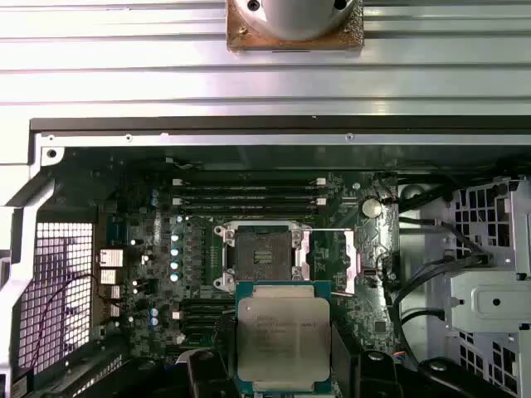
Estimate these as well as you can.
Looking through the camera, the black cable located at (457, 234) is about 339 millimeters away.
